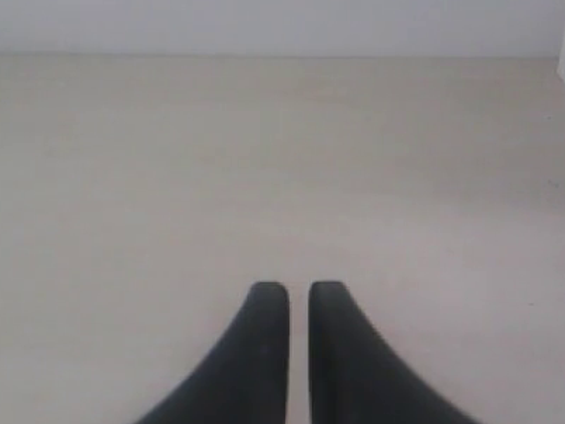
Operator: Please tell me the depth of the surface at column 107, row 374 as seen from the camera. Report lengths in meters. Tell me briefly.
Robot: Estimated at 0.327 m.
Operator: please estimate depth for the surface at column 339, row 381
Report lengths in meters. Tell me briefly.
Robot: Looks like 0.083 m.
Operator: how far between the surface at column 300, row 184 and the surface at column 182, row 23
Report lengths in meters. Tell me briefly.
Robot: I get 0.250 m.
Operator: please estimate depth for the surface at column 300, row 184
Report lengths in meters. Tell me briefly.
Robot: 0.449 m from the camera.
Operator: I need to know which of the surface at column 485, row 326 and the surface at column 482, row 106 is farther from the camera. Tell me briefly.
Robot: I think the surface at column 482, row 106.
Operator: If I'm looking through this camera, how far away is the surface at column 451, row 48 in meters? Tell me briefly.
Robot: That's 0.604 m.
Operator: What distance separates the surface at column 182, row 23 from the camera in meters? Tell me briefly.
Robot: Close to 0.619 m.
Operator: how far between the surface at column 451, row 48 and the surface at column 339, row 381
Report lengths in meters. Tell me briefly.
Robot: 0.565 m
